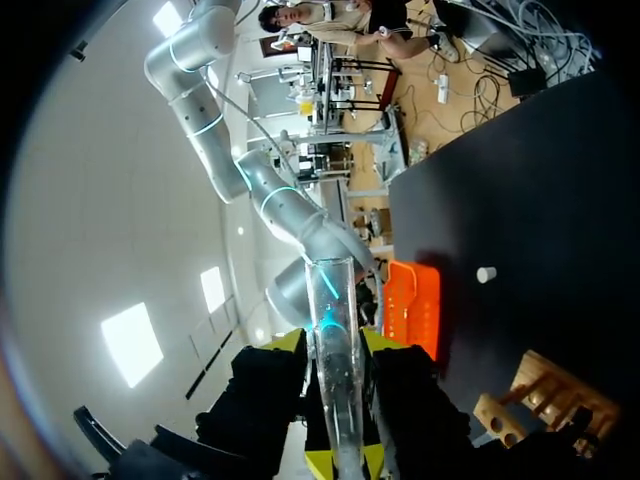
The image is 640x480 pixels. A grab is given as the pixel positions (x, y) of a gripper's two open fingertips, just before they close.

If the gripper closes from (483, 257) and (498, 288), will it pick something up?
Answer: Yes

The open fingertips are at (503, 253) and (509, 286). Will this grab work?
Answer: No

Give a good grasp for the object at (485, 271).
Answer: [[488, 259], [493, 287]]

